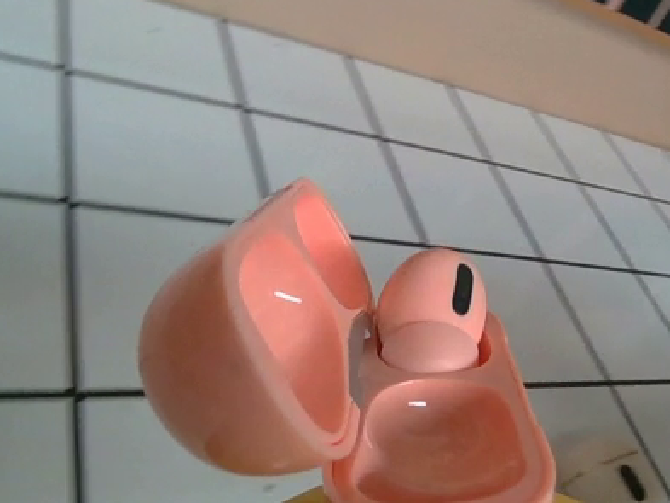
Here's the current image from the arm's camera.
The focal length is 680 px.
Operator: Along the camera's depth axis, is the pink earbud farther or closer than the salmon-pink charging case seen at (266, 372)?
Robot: farther
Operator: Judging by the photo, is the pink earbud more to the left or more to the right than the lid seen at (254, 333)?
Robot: right
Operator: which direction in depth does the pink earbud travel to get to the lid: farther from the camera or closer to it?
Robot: closer
